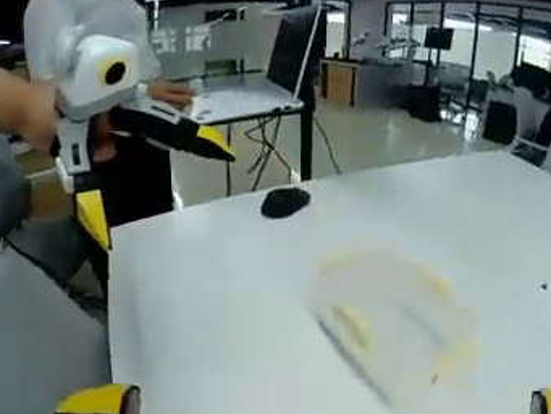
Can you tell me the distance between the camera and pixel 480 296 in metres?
0.40

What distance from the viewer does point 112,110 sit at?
1.048ft

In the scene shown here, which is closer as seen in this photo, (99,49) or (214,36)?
(99,49)

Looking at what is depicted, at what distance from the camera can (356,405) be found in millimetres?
284

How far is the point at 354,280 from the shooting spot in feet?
1.48

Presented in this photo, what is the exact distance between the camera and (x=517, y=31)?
12.615 feet

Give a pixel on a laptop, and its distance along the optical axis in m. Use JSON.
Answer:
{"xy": [248, 89], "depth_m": 0.962}

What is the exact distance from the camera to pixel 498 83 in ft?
12.96

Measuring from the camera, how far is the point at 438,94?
452.0cm

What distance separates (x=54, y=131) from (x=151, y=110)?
0.10 meters

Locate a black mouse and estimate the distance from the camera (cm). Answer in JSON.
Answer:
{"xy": [285, 202], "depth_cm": 62.4}

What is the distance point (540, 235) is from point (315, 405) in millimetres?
555

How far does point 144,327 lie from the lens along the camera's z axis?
1.275 ft

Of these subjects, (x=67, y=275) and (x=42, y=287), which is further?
(x=67, y=275)

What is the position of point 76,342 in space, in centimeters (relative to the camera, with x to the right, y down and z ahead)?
(-23.4, 14.7, 32.1)

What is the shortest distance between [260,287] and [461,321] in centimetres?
26.8

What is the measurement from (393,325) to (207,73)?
567.3cm

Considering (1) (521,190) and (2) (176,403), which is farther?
(1) (521,190)

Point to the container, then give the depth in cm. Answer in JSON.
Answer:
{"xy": [393, 317], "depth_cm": 38.5}

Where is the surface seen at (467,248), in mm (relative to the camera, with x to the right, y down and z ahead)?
(320, 67, 502)
